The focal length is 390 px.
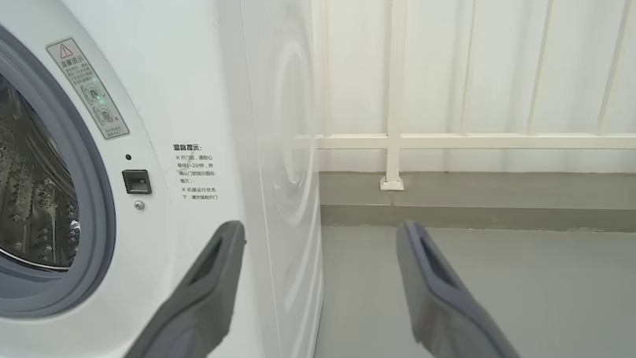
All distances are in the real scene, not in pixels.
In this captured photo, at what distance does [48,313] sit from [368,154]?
1069 millimetres

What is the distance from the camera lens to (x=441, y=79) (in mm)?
1234

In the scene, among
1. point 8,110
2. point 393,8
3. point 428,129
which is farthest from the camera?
point 428,129

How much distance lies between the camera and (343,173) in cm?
140.2

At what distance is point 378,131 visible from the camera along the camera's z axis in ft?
4.24

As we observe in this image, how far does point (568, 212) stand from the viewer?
3.658ft

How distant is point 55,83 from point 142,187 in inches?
4.24

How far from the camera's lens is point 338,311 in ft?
2.77

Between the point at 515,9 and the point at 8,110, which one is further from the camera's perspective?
the point at 515,9

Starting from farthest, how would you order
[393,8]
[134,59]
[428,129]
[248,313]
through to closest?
[428,129]
[393,8]
[248,313]
[134,59]

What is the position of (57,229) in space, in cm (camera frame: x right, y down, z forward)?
(-47.7, 9.2, 68.2)

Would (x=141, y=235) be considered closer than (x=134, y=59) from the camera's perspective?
No

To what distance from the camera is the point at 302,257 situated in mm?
569

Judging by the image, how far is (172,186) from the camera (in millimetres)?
306

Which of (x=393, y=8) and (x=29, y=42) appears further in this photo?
(x=393, y=8)

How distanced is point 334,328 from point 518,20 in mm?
1013

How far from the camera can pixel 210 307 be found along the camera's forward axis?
0.08m

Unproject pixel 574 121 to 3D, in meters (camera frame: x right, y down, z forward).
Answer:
(0.797, -0.178, 1.219)

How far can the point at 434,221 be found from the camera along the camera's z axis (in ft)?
3.83

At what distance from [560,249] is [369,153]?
2.069 feet

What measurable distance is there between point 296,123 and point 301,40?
120 mm

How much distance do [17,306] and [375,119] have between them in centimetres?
107.0

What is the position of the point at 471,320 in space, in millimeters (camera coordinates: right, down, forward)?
(30, 27, 73)
